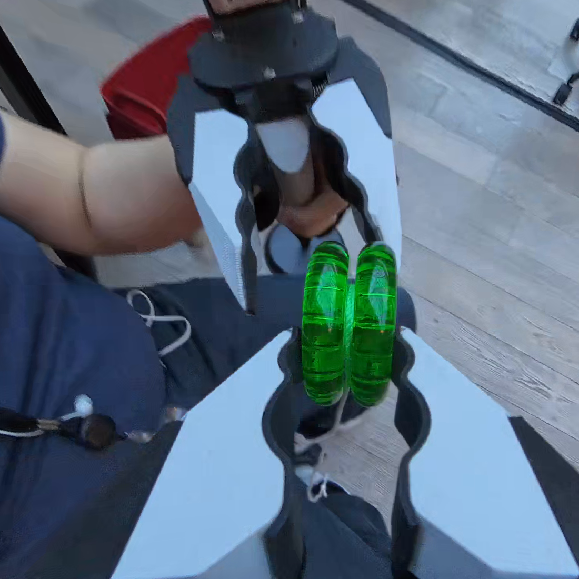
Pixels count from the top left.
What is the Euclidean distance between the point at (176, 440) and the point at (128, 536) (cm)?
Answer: Roughly 2.3 centimetres.
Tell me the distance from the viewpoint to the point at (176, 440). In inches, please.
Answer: It's about 3.5 inches away.
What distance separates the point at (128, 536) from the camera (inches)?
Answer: The depth is 2.6 inches.
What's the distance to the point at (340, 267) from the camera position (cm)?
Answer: That's 13.3 centimetres.
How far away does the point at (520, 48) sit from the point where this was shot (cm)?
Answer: Close to 177.8 centimetres.
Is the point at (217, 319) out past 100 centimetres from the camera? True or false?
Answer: False
